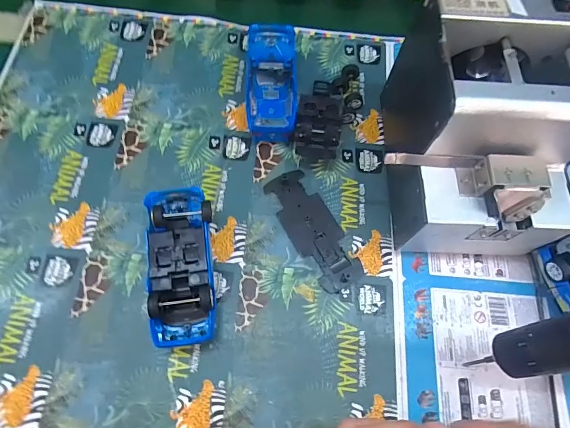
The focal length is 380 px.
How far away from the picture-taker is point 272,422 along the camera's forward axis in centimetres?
29.9

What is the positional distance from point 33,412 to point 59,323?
0.221 ft

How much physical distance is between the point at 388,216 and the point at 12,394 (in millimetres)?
356

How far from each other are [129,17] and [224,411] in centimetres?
44.3

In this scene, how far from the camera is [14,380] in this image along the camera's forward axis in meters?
0.302

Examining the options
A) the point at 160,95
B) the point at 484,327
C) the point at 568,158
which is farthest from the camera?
the point at 160,95

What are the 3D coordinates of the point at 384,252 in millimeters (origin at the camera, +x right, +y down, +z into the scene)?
(95, 37, 360)

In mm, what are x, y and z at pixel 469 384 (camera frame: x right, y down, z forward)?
(156, 144, 318)

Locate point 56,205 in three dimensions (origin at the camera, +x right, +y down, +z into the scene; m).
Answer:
(-0.217, -0.008, 0.357)

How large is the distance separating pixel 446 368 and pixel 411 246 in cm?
11.0

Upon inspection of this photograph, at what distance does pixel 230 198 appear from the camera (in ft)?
1.220

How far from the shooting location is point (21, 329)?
31.4cm

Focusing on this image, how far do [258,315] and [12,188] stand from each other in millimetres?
266

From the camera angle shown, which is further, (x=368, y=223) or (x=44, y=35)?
(x=44, y=35)

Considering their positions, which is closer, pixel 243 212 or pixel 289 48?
pixel 243 212

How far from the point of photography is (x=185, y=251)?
312 millimetres

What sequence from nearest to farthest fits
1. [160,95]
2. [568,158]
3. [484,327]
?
[568,158], [484,327], [160,95]

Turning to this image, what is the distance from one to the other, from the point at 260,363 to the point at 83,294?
0.166m

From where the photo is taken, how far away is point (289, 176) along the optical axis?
1.252 ft

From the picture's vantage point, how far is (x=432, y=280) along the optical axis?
13.82 inches

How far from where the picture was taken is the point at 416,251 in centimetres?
36.1

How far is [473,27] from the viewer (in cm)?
29.8

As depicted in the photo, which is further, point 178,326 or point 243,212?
point 243,212
